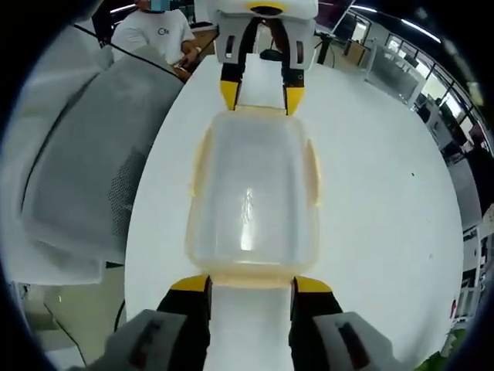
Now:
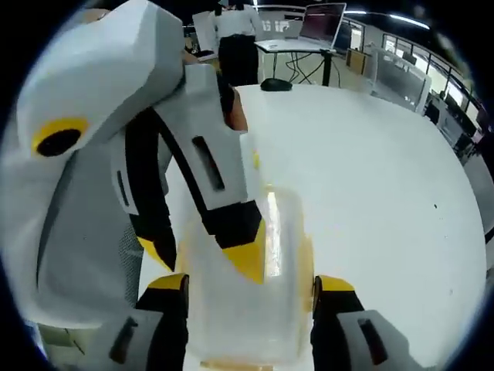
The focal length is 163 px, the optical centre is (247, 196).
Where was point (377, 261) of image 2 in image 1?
[362, 199]
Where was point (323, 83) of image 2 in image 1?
[318, 61]
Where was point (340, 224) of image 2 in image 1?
[328, 162]
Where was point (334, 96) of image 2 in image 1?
[329, 74]
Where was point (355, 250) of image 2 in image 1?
[342, 184]
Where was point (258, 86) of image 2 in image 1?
[257, 54]
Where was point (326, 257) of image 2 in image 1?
[318, 185]
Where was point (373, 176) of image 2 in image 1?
[357, 135]
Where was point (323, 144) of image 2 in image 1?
[314, 104]
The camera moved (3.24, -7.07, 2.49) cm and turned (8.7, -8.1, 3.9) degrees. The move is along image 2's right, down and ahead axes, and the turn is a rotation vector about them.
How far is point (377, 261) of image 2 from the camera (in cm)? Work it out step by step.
Same point in image 1: (362, 199)
Lens distortion: too large to triangulate
Estimated depth ≈ 16.3 cm
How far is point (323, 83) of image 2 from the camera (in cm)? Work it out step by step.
Same point in image 1: (318, 61)
Lens distortion: too large to triangulate
Estimated depth ≈ 62.1 cm
